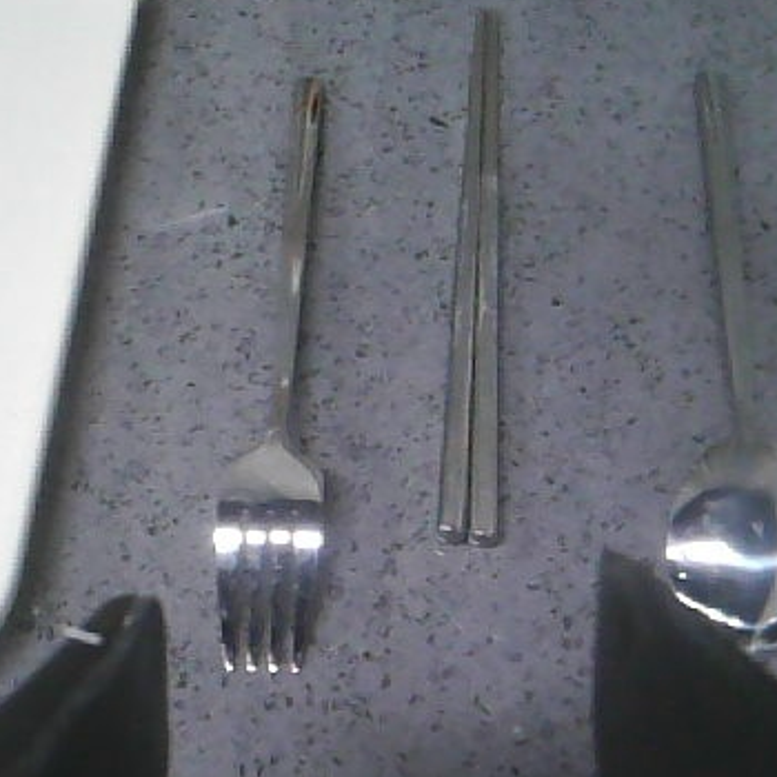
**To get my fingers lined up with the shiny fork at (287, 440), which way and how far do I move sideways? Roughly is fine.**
Roughly 0.02m to the left.

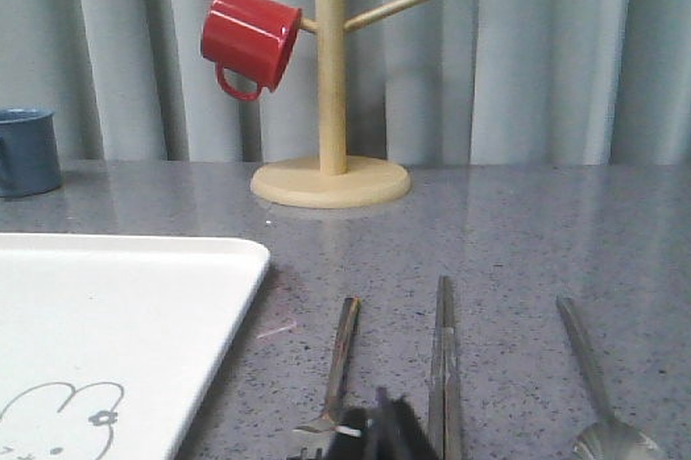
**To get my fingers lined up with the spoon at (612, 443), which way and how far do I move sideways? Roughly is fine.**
Roughly 0.09m to the right.

